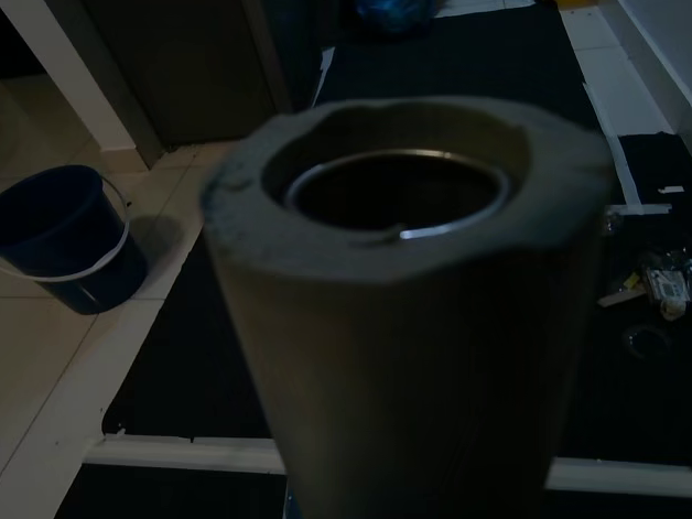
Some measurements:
Less than 7 inches between the lens and point (414, 504)? Answer: yes
Compare point (271, 184) with point (45, 328): which one is closer to the camera? Answer: Going with point (271, 184).
Tell me by how much point (642, 290) is farther from the camera than point (345, 367). No need to be exact. Answer: Point (642, 290) is 33 inches farther back.
What is the true 3D distance from point (510, 410) to point (345, 367)? No need to be exact. Answer: Just about 1 inch.
Could you estimate how far point (486, 388) is from the camera? No need to be exact. Answer: Estimated at 3 inches.
how far is it point (271, 184) to point (45, 328)
No need to be exact. Answer: Roughly 51 inches in a straight line.
